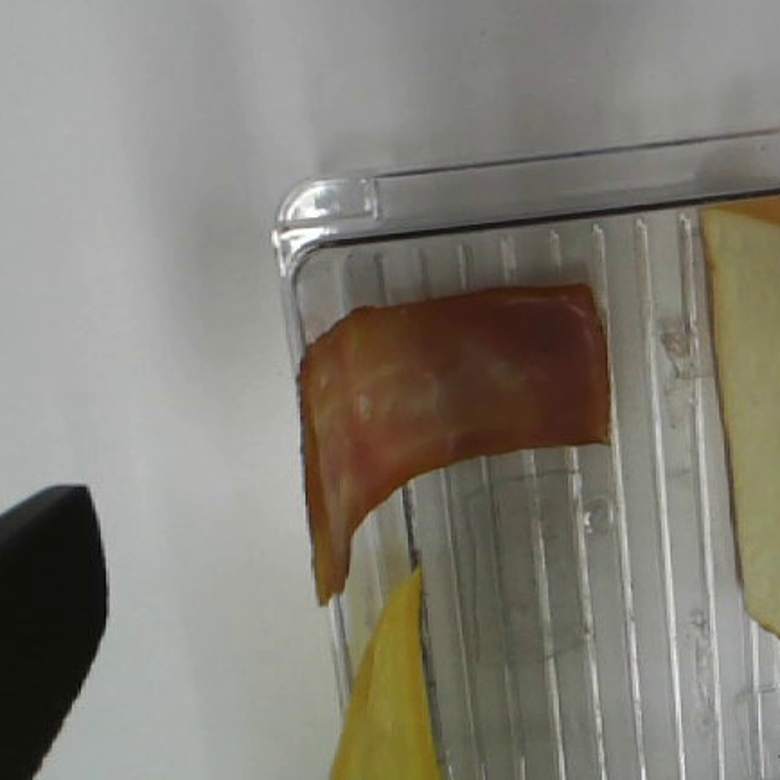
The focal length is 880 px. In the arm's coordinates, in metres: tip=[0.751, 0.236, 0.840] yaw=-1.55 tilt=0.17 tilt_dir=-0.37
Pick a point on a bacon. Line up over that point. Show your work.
Bacon: pixel (416, 389)
Going straight down, the gripper lands at: (423, 353)
Gap right in the image ≈ -0.001 m
Gap up in the image ≈ -0.009 m
Image right, in the arm's axes = (cos(yaw), sin(yaw)) = (cos(-1.55), sin(-1.55)) = (0.021, -1.000)
Image up, in the arm's axes = (-sin(yaw), cos(yaw)) = (1.000, 0.021)
Move = gap right × image right + gap up × image up = -0.001 × (0.021, -1.000) + (-0.009) × (1.000, 0.021) = (-0.009, 0.001) m
Goal = tip + move = (0.751, 0.236) + (-0.009, 0.001) = (0.742, 0.237) m
Distance to move = √((-0.009)² + 0.001²) = 0.009 m
Lined up already (within 0.02 m)? 0.009 < 0.02, so yes
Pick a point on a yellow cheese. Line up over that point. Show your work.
Yellow cheese: pixel (387, 739)
Going straight down, the gripper lands at: (423, 353)
Gap right in the image ≈ -0.009 m
Gap up in the image ≈ -0.080 m
Image right, in the arm's axes = (cos(yaw), sin(yaw)) = (cos(-1.55), sin(-1.55)) = (0.021, -1.000)
Image up, in the arm's axes = (-sin(yaw), cos(yaw)) = (1.000, 0.021)
Move = gap right × image right + gap up × image up = -0.009 × (0.021, -1.000) + (-0.080) × (1.000, 0.021) = (-0.080, 0.007) m
Goal = tip + move = (0.751, 0.236) + (-0.080, 0.007) = (0.671, 0.243) m
Distance to move = √((-0.080)² + 0.007²) = 0.080 m
Lined up already (within 0.02 m)? 0.080 ≥ 0.02, so no
